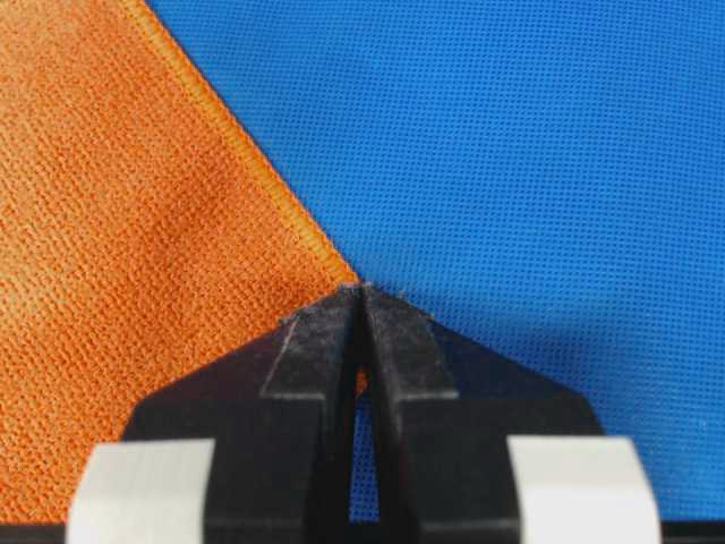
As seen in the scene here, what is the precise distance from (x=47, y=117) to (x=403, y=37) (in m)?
0.09

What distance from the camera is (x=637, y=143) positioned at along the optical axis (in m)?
0.17

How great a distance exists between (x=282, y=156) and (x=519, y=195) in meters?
0.06

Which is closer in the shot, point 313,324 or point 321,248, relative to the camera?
point 313,324

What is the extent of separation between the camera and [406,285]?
0.17 meters

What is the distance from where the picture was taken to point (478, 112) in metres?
0.18

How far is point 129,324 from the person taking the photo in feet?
0.55

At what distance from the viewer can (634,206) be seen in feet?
0.55

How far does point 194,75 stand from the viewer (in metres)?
0.18

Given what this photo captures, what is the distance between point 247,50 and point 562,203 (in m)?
0.09

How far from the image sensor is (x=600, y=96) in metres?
0.18

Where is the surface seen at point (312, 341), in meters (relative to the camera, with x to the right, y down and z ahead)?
(-0.007, 0.009, 0.114)

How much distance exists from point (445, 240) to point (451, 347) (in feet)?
0.20

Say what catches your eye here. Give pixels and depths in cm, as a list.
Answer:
- towel (125, 226): 17.4 cm

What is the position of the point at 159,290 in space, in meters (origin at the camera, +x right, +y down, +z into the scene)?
(-0.046, 0.002, 0.170)

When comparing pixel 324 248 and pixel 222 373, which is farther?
pixel 324 248

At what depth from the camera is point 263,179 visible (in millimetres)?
176
